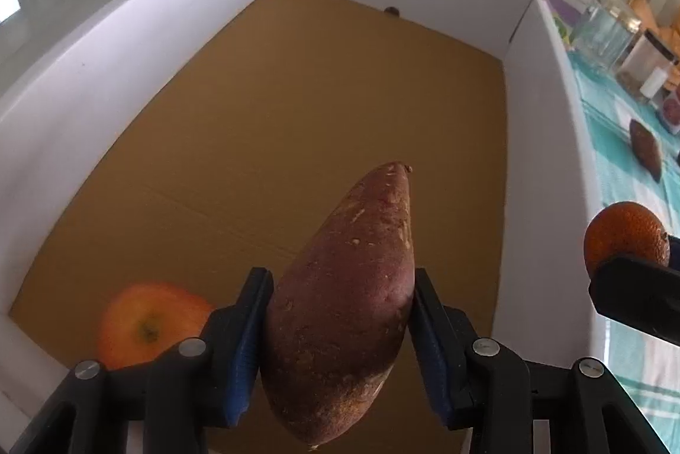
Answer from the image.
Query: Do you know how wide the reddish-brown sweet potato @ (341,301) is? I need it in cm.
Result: 3.8 centimetres
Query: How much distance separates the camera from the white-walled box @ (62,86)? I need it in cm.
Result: 15.9 centimetres
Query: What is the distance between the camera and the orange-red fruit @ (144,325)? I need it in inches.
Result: 5.0 inches
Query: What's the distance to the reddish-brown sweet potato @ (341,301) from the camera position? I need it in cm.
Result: 9.1 centimetres
